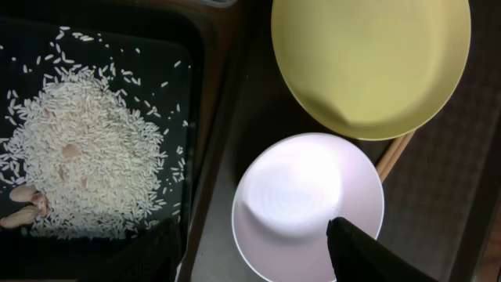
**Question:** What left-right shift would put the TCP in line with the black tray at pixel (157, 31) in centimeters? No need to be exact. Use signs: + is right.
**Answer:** -7

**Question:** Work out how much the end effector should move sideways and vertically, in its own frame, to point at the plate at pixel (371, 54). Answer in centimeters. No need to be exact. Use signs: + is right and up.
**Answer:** 11, 4

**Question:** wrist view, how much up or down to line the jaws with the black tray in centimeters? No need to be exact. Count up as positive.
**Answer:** 6

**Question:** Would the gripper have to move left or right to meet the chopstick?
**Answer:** right

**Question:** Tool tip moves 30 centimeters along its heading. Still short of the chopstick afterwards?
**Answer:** no

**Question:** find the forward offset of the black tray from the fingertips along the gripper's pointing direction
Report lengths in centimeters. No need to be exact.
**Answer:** 14

